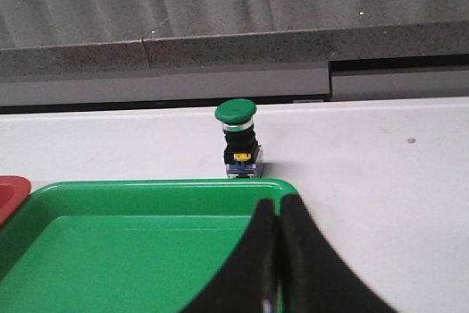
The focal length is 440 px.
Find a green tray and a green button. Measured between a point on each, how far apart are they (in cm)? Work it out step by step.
Green tray: pixel (94, 257), depth ≈ 36.2 cm
Green button: pixel (237, 111), depth ≈ 39.6 cm
Gap in the image plane ≈ 16.4 cm
Depth gap = 39.6 − 36.2 = 3.4 cm
Distance = √(gap in the image plane² + depth gap²) = √(16.4² + 3.4²) = 16.7 cm
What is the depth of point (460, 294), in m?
0.29
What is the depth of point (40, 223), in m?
0.40
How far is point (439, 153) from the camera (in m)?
0.43
